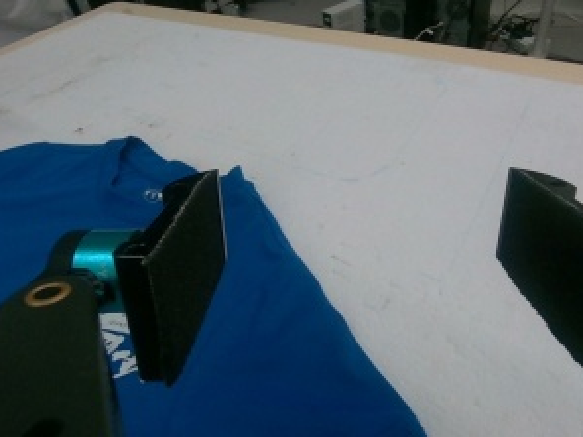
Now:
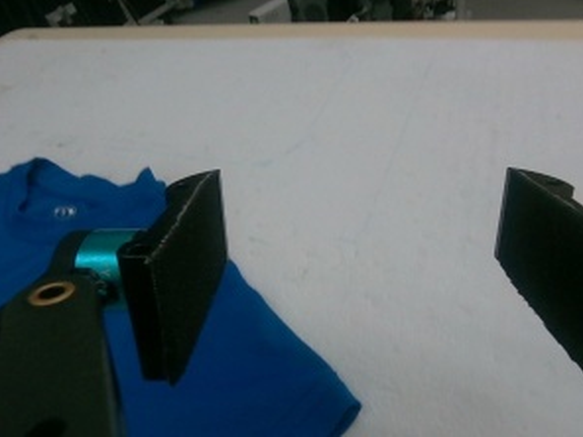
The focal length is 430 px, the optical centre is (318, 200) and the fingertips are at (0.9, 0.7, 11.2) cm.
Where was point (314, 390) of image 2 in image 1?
[391, 429]
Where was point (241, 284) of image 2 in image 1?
[323, 303]
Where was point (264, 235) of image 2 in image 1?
[348, 255]
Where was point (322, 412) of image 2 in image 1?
out of view
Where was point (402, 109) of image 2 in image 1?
[495, 146]
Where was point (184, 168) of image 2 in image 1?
[270, 170]
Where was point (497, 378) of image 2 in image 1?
out of view
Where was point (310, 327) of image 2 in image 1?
[389, 362]
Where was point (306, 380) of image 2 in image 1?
[382, 416]
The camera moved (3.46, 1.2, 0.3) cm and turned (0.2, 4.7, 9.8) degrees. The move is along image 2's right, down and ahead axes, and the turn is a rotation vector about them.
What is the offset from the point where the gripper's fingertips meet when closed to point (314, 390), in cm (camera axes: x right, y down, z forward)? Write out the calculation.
Same point in image 1: (391, 429)
Lens distortion: small
Without the rotation = (391, 429) rotated by (-0.2, -4.7, -9.8) degrees = (393, 415)
Shift in x = 393 − 314 = 79 px
Pixels from centre = 393 − 318 = 75 px
Depth = (focal length × move right − pixels from centre × move ahead) / shift = (430 × 3.46 − 75 × 0.3) / 79 = (1487.8 − 22.5) / 79 = 1465.3 / 79 = 18.5 cm
Right of the camera = (x − centre x) × depth / focal length = (314 − 318) × 18.5 / 430 = -0.2 cm
Down from the camera = (y − centre y) × depth / focal length = (390 − 200) × 18.5 / 430 = 8.2 cm
Offset = (right, down, depth) − fingertips = (-0.2, 8.2, 18.5) − (0.9, 0.7, 11.2) = (-1.1, 7.5, 7.3) cm
Is that point where the fingertips would close? no
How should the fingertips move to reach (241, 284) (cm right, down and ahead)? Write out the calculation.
Same point in image 1: (323, 303)
Lens distortion: small
Without the rotation = (323, 303) rotated by (-0.2, -4.7, -9.8) degrees = (305, 305)
Shift in x = 305 − 241 = 64 px
Pixels from centre = 305 − 318 = -13 px
Depth = (focal length × move right − pixels from centre × move ahead) / shift = (430 × 3.46 − (-13) × 0.3) / 64 = (1487.8 − (-3.9)) / 64 = 1491.7 / 64 = 23.3 cm
Right of the camera = (x − centre x) × depth / focal length = (241 − 318) × 23.3 / 430 = -4.2 cm
Down from the camera = (y − centre y) × depth / focal length = (284 − 200) × 23.3 / 430 = 4.6 cm
Offset = (right, down, depth) − fingertips = (-4.2, 4.6, 23.3) − (0.9, 0.7, 11.2) = (-5.1, 3.9, 12.1) cm
Is that point where the fingertips would close? no
